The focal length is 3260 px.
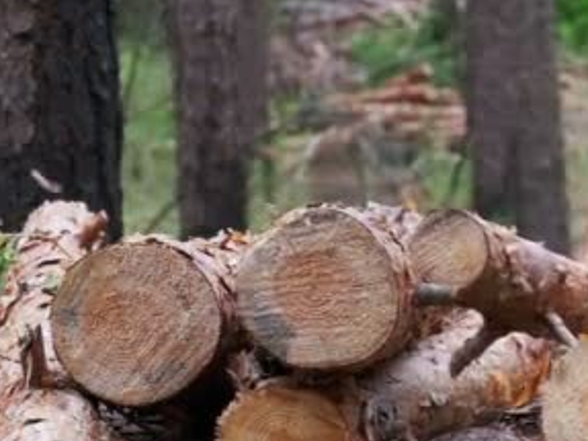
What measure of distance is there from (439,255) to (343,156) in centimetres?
1766

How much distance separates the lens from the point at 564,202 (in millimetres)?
20702

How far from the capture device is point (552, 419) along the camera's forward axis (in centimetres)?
650

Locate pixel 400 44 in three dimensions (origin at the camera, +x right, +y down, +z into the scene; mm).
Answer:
(1210, -2002, 37062)

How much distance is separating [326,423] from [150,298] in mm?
490

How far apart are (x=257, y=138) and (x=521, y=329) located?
14.9 m

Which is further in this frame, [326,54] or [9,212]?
[326,54]

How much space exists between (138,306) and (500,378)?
4.82 feet

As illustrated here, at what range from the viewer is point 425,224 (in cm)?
803

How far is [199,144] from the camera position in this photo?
64.1 ft

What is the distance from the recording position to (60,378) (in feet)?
24.3

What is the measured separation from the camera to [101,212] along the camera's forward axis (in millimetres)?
11468

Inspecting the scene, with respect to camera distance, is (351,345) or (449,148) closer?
(351,345)

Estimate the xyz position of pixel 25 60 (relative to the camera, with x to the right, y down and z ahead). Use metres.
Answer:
(-1.00, -0.59, 12.15)

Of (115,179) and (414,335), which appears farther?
(115,179)

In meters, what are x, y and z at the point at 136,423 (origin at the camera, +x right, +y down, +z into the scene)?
(-0.36, 0.46, 7.43)

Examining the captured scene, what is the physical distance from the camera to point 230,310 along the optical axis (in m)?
7.18

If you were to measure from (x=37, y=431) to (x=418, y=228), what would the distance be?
1530 millimetres

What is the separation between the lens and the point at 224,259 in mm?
7795

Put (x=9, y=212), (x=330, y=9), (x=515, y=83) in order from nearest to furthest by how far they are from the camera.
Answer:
(x=9, y=212) → (x=515, y=83) → (x=330, y=9)

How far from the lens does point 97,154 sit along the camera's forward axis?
1259 cm

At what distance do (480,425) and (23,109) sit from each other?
5038 mm

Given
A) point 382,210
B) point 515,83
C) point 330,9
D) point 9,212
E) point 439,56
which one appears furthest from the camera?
point 330,9
